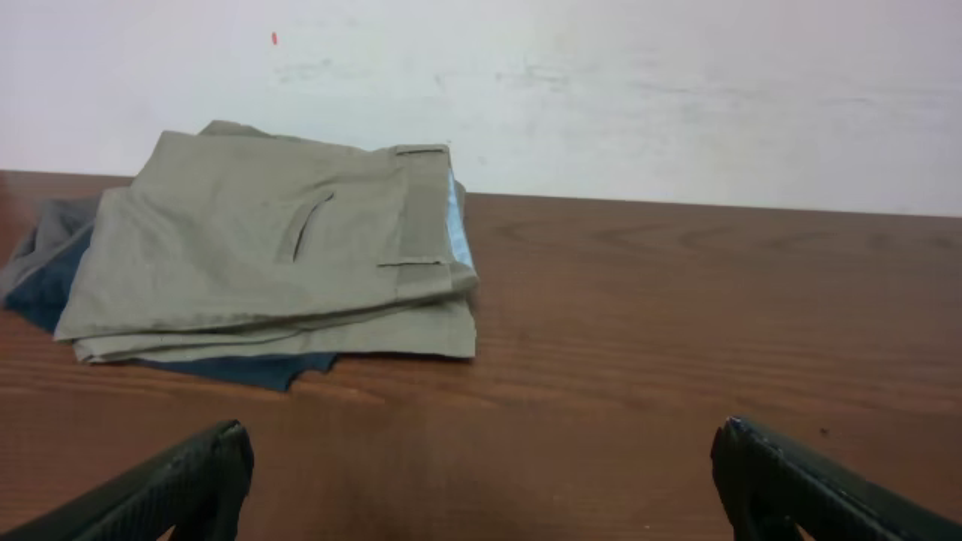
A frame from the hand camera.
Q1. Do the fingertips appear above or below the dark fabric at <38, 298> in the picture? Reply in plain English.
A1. The fingertips appear below the dark fabric at <38, 298> in the picture.

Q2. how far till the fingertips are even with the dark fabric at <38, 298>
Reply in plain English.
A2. The approach depth from the fingertips to the dark fabric at <38, 298> is about 24.4 centimeters.

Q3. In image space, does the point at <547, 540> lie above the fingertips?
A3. No.

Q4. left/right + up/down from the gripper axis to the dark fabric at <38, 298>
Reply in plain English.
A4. In the gripper frame, pointing the fingers straight at the dark fabric at <38, 298> calls for a shift of 33.4 centimeters left and 10.5 centimeters down.

